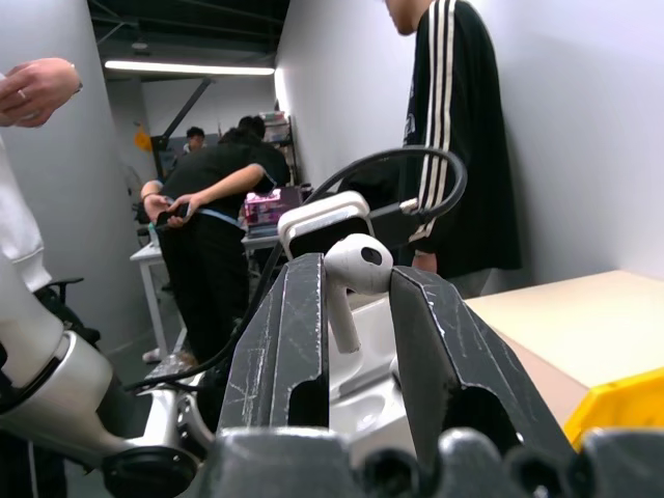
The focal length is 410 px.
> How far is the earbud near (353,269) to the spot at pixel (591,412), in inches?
13.5 in
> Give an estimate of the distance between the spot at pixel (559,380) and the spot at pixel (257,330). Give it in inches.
21.2 in
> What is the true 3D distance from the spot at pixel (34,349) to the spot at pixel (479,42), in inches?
44.5 in
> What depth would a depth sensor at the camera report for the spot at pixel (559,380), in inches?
19.4 in
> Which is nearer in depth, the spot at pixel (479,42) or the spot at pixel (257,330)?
the spot at pixel (257,330)
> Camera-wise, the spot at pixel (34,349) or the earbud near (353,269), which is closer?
the earbud near (353,269)
